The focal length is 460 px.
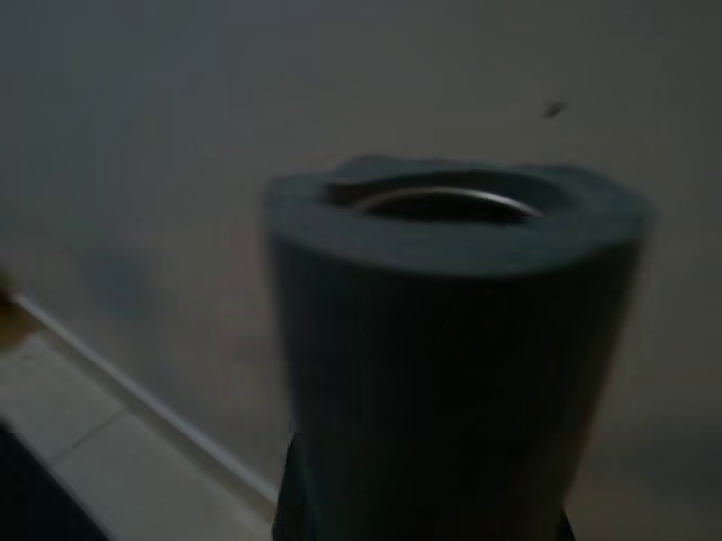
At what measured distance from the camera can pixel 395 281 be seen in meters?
0.107

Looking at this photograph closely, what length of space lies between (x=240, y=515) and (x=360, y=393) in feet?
2.435

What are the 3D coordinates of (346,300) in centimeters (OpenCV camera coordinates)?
(-0.3, 0.9, 11.1)

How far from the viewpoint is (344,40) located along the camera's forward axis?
0.866ft

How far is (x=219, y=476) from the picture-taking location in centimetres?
73.2

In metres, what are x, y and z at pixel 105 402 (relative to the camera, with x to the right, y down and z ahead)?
(-0.487, 0.269, 0.871)

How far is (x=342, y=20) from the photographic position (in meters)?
0.259

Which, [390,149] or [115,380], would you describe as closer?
[390,149]

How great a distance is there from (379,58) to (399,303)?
0.197 meters

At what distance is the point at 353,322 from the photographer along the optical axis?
0.108 m

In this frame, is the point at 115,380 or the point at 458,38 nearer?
the point at 458,38

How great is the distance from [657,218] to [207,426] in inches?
26.32

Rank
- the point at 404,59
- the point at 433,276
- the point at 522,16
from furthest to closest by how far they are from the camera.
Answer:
the point at 404,59 → the point at 522,16 → the point at 433,276

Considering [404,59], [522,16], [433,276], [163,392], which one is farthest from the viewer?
[163,392]

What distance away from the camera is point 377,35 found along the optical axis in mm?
251

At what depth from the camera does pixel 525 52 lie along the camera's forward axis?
21.5cm

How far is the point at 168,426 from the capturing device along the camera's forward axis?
2.536 ft

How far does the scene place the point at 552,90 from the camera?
21.6cm

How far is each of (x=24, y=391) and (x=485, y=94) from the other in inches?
40.26

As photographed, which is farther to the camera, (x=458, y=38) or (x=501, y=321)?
(x=458, y=38)

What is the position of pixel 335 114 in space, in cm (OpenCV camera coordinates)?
(-1.5, -9.5, 29.1)

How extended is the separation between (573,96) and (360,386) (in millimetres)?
182

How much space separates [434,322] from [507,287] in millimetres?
27
